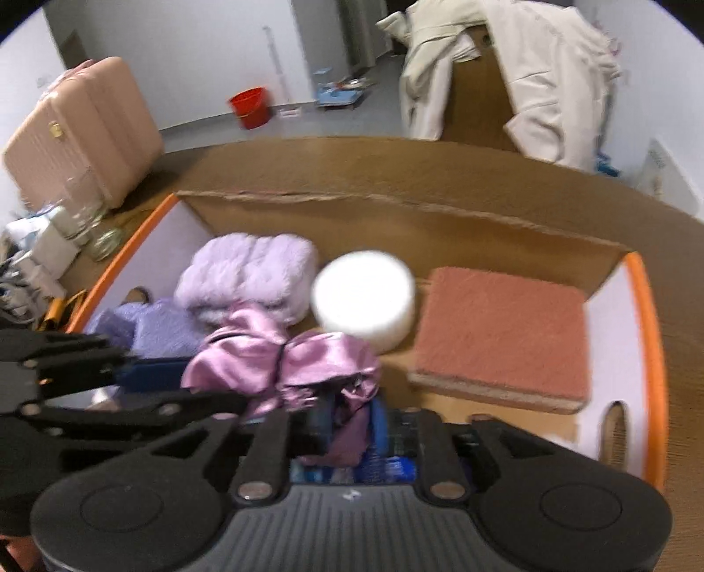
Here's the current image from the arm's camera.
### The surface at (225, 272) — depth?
20.3 centimeters

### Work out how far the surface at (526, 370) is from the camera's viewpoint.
14.6 centimeters

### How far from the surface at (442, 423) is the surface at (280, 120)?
281.0 centimeters

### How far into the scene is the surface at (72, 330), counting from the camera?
16.2 centimeters

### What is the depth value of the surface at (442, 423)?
9.0 centimeters

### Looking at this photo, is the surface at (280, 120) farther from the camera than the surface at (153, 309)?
Yes

